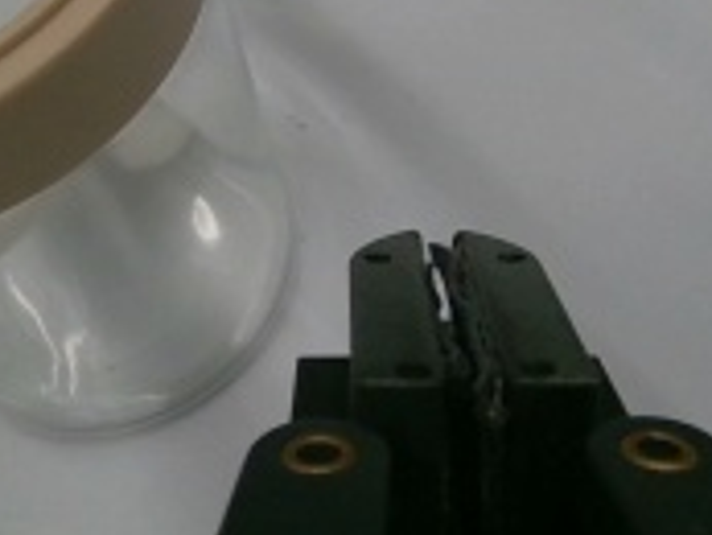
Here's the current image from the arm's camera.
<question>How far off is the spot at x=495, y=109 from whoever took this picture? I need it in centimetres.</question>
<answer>Looks like 19.9 centimetres.</answer>
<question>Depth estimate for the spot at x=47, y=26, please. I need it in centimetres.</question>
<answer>Approximately 10.1 centimetres.</answer>
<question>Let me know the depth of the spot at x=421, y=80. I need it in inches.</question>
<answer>I'd say 8.1 inches.</answer>
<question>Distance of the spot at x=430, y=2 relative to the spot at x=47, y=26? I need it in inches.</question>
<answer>I'd say 5.2 inches.</answer>
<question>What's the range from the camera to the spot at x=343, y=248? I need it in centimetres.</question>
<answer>Maybe 18.7 centimetres.</answer>
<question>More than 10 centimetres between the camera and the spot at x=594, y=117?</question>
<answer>Yep.</answer>
